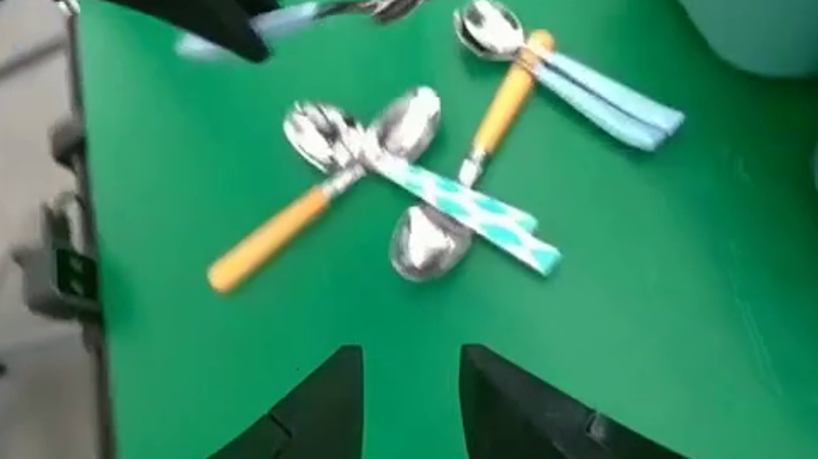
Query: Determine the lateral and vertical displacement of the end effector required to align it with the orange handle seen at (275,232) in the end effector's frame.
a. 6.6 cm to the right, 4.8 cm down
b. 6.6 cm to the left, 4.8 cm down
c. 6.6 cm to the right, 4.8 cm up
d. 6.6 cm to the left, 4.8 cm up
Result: b. 6.6 cm to the left, 4.8 cm down
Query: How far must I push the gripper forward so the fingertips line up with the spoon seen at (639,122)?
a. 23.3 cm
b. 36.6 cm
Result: a. 23.3 cm
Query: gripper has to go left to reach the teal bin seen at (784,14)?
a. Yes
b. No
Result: b. No
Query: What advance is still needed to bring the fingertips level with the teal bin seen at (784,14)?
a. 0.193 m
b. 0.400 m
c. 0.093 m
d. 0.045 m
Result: a. 0.193 m
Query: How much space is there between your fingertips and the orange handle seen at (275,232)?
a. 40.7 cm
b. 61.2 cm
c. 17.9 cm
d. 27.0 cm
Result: d. 27.0 cm
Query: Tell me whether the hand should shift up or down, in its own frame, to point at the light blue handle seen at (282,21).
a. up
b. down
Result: a. up
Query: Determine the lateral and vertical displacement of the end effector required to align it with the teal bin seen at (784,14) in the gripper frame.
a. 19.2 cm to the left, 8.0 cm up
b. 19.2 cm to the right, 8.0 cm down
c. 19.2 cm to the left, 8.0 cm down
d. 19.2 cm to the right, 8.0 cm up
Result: d. 19.2 cm to the right, 8.0 cm up
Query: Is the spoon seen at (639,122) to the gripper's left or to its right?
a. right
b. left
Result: a. right
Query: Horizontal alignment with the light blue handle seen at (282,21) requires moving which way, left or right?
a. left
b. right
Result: a. left
